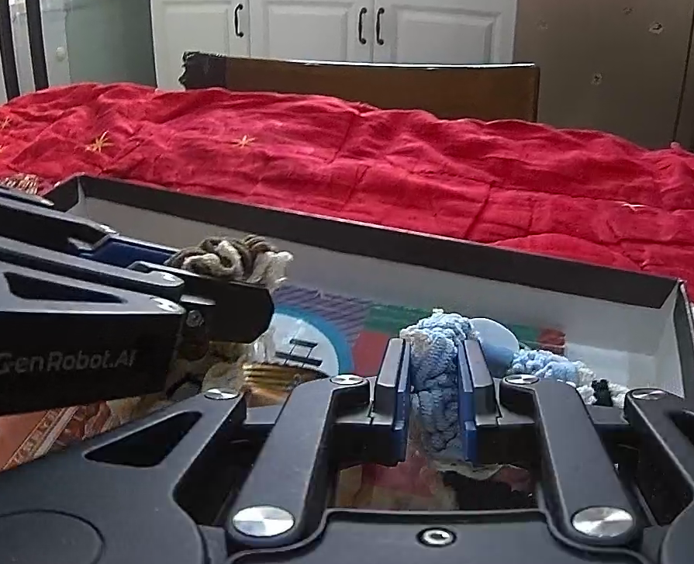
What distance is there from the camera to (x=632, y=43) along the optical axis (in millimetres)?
1041

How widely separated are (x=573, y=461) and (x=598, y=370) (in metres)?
0.163

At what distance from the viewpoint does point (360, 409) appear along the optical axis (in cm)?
9.9

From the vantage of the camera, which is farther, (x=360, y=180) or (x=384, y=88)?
(x=384, y=88)

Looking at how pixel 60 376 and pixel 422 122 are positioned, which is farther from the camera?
pixel 422 122

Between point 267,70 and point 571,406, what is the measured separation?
2.264 feet

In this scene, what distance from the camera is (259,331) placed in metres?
0.183

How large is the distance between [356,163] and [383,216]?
6.4 centimetres

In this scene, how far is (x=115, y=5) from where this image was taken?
1.910 metres

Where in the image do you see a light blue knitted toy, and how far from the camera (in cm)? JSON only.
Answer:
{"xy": [440, 361], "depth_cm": 12.6}

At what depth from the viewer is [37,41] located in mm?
1589

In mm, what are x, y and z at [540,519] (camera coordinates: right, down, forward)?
(20, 26, 56)

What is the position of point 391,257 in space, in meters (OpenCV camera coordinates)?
(0.019, -0.011, 0.251)

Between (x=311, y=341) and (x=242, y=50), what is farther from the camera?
(x=242, y=50)

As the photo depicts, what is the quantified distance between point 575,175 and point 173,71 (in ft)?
6.387

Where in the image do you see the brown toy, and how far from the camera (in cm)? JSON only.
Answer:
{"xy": [230, 257], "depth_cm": 17.6}

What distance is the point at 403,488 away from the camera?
0.173 m

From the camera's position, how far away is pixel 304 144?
16.88 inches

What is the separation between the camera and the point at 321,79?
691 mm
